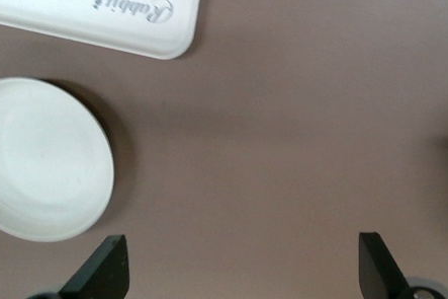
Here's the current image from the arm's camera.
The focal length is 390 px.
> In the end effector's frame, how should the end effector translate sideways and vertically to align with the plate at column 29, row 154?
27.7 cm to the left, then 4.4 cm down
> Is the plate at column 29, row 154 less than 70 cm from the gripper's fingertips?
Yes
